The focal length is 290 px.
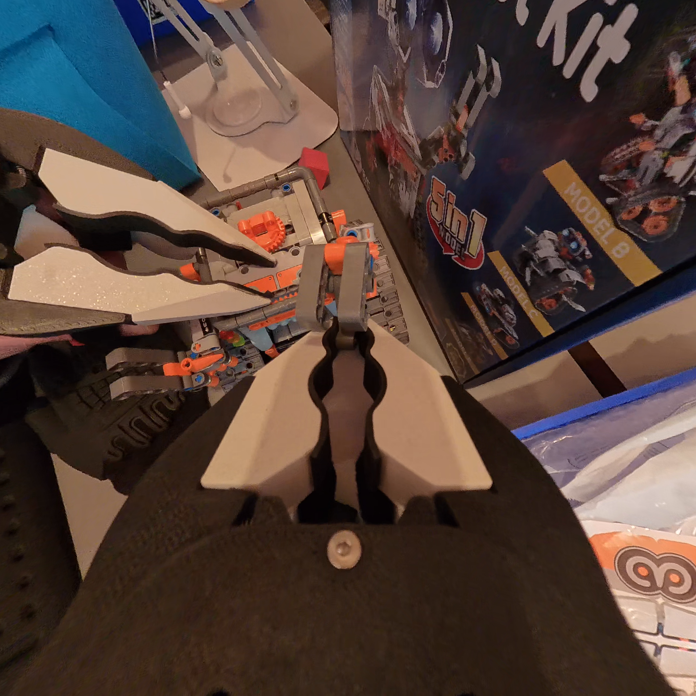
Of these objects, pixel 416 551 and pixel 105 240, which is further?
pixel 105 240

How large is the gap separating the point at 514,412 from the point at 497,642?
23.7 cm

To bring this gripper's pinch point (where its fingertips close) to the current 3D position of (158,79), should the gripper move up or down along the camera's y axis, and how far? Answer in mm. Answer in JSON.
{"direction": "up", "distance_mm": 355}

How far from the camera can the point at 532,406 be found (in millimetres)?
244

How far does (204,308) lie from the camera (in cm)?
14.6

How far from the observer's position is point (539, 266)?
0.388 ft

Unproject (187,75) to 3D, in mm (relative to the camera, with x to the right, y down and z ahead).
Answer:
(-216, -368, 395)

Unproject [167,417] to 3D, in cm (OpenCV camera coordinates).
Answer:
(-15.9, 6.1, 25.7)

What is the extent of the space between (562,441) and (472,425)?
0.125 metres

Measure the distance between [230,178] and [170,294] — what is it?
0.891ft

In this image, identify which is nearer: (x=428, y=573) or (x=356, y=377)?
(x=428, y=573)

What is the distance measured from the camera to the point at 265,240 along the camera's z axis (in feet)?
0.569

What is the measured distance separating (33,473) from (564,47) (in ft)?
1.412

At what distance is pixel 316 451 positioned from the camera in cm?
7.0

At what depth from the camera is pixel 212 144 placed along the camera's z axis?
35.7cm

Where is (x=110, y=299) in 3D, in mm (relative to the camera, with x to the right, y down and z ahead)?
(-104, -21, 128)

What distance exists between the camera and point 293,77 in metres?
0.373

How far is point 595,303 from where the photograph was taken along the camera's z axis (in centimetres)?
10.2

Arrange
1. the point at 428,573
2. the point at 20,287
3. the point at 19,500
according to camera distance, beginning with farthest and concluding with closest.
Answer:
the point at 19,500, the point at 20,287, the point at 428,573

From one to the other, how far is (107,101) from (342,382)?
0.304 meters

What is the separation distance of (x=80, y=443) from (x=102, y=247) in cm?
19.7

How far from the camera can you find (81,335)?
15.2 centimetres

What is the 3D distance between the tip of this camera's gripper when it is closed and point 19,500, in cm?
32.9

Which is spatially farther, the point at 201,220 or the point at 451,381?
the point at 201,220

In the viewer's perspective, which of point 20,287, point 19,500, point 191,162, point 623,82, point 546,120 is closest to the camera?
point 623,82

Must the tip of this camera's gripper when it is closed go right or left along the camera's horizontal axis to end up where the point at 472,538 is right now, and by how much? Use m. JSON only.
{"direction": "right", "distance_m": 0.021}

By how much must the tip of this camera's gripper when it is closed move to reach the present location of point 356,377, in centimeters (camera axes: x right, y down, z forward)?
(0.7, 4.1, 11.4)
